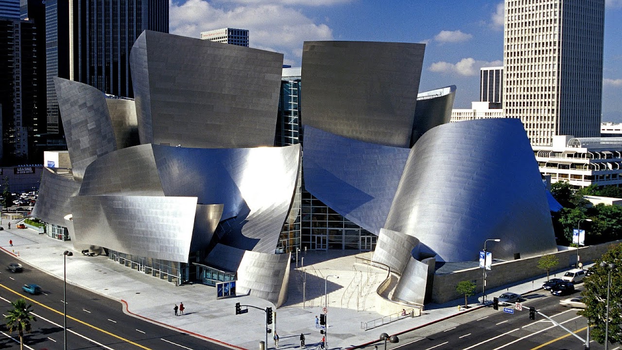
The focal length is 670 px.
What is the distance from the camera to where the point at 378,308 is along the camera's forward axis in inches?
1609

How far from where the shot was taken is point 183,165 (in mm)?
51594

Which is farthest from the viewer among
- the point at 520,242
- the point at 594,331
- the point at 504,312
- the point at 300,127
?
the point at 300,127

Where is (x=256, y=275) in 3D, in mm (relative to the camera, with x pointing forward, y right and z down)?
(43844, -3603, 6614)

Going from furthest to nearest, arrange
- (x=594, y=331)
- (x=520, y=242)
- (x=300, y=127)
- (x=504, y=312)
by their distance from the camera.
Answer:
(x=300, y=127), (x=520, y=242), (x=504, y=312), (x=594, y=331)

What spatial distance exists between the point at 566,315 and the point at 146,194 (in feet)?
99.7

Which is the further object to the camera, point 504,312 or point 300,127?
point 300,127

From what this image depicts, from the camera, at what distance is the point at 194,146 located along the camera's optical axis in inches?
2153

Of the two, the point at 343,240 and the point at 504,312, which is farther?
the point at 343,240

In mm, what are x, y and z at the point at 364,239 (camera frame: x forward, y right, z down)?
(56625, 4571, 5481)

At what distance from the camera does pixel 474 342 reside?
114 feet

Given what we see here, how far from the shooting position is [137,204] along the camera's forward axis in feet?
158

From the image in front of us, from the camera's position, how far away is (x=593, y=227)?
59.5 m

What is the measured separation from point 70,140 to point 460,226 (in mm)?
36001

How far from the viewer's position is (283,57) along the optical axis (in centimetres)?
5475

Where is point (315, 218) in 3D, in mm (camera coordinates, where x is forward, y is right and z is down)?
(56844, 394, 3675)

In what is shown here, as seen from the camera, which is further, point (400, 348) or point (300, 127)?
point (300, 127)

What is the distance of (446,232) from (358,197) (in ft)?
29.7

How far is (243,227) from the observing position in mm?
49906

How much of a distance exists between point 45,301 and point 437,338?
980 inches

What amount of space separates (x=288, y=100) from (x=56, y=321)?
29.2 m

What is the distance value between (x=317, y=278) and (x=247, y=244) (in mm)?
5629

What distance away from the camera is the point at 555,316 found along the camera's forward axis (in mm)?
40094
